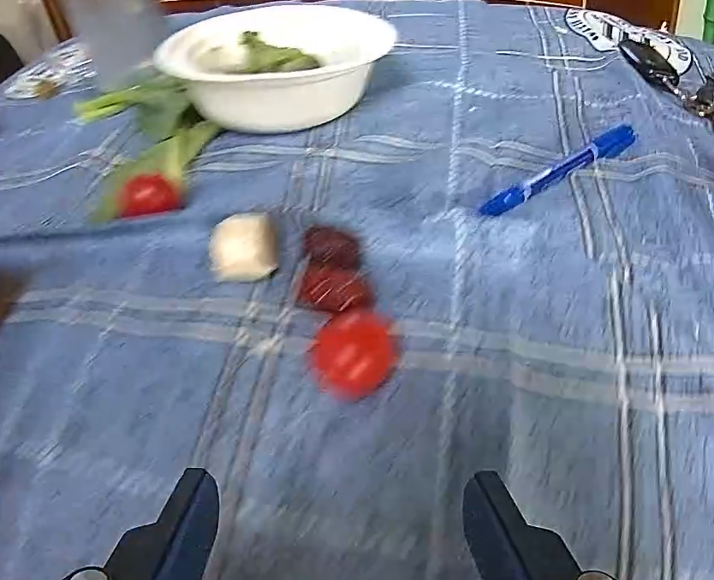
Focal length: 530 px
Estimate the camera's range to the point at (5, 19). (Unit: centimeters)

118.0 cm

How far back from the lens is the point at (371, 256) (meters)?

0.238 m

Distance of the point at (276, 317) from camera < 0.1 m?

no

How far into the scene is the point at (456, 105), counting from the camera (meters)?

0.326 m

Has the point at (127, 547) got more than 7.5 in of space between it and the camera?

no

